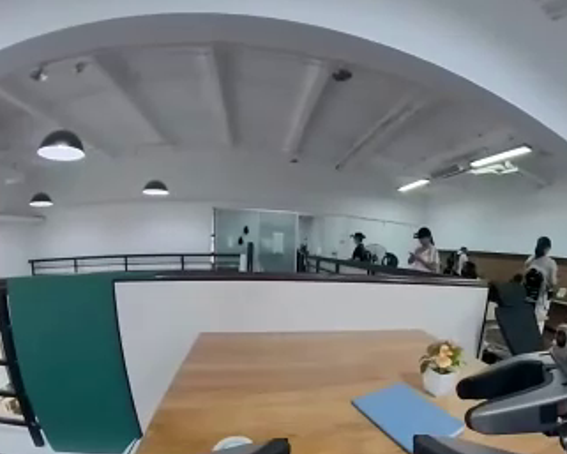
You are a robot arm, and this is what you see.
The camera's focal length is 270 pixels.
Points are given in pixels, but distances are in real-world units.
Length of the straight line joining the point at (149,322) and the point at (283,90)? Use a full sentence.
Between the point at (149,322) and the point at (283,90), the distance is 4.35m.

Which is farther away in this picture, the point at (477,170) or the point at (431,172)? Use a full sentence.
Between the point at (431,172) and the point at (477,170), the one that lies farther from the camera is the point at (431,172).

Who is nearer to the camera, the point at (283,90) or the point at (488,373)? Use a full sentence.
Of the point at (283,90) and the point at (488,373), the one in front from the camera's view is the point at (488,373).

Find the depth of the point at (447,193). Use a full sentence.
In this image, the depth of the point at (447,193) is roughly 6.15m.

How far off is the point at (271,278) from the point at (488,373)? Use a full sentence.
The direct distance between the point at (488,373) and the point at (271,278) works out to 0.92m.

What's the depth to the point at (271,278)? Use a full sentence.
In this image, the depth of the point at (271,278) is roughly 1.08m.

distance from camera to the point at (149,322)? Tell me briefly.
From the lens, the point at (149,322) is about 1.01m away.

